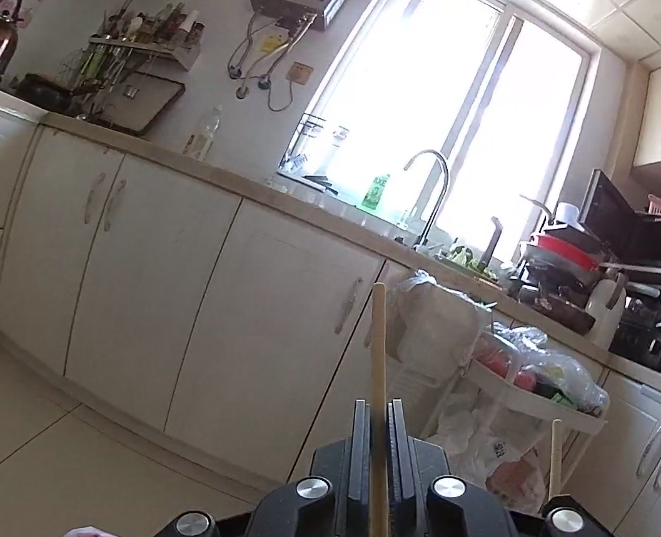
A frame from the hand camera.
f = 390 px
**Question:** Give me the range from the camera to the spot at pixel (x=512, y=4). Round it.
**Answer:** About 147 cm from the camera.

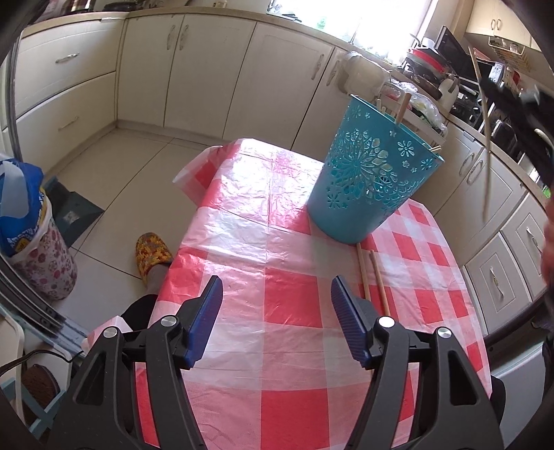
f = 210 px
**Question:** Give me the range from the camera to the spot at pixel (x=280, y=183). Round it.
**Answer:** About 30 cm from the camera.

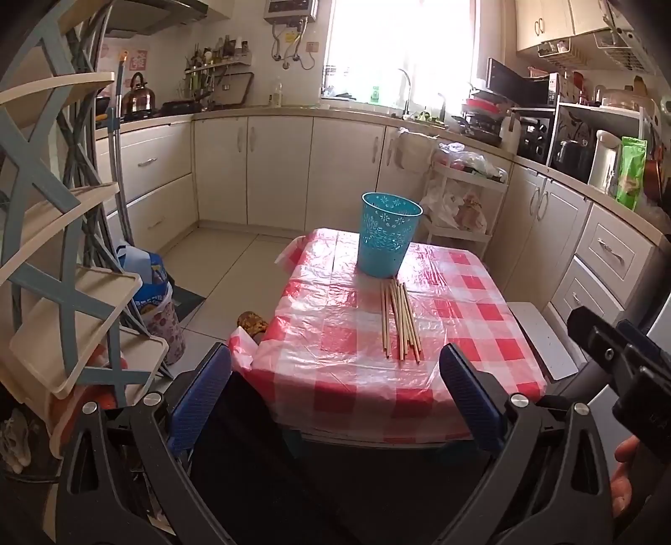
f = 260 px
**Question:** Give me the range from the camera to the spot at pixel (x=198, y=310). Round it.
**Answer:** About 98 cm from the camera.

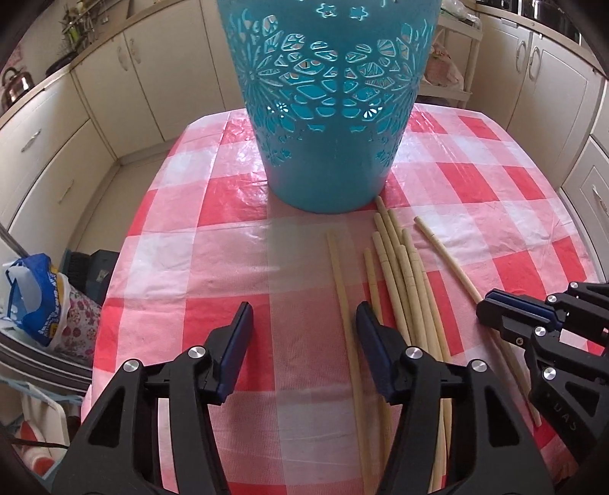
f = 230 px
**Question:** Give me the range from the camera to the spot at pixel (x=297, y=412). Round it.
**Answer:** About 10 cm from the camera.

